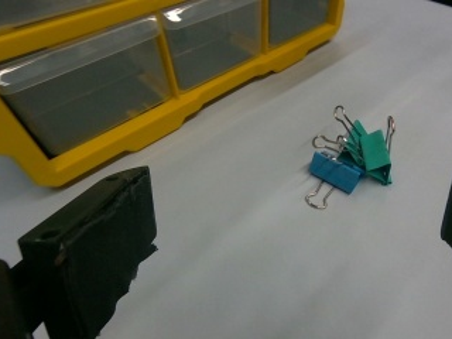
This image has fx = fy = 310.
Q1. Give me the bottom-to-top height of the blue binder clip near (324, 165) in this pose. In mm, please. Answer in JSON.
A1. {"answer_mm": 20}

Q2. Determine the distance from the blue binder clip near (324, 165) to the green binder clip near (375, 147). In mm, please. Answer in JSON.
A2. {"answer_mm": 46}

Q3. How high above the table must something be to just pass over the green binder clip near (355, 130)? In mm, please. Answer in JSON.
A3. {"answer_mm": 24}

